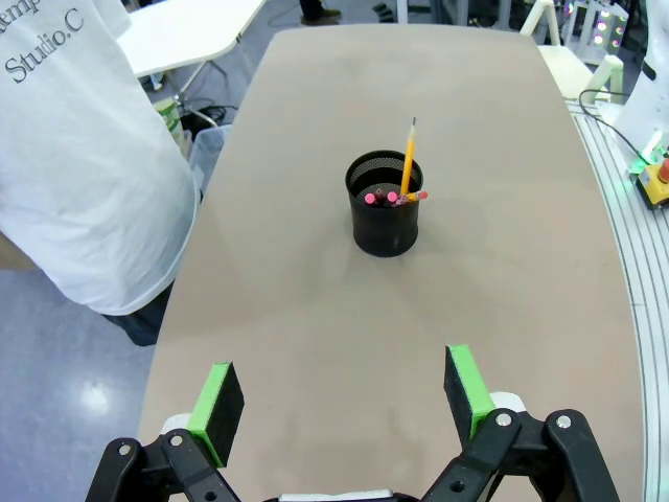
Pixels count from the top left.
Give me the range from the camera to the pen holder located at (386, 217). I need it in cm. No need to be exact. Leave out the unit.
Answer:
38
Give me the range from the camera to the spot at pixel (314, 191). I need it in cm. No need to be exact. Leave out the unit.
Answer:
52
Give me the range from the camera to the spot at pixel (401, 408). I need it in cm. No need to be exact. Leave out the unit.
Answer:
37
